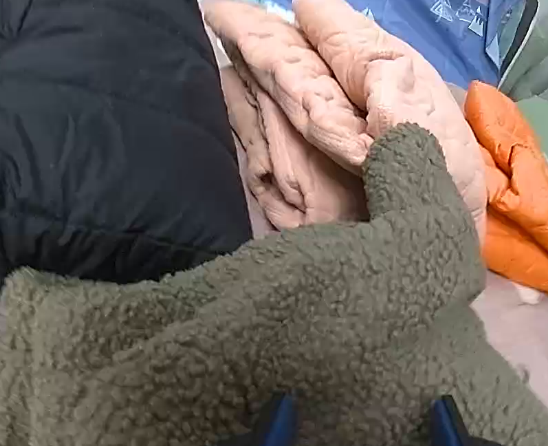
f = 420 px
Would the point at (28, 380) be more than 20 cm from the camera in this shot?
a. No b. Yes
a
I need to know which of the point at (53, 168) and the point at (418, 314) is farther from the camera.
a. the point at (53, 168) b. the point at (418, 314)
a
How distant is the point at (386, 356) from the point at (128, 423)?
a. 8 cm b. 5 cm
a
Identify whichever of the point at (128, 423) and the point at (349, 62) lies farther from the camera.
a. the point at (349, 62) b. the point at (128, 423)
a
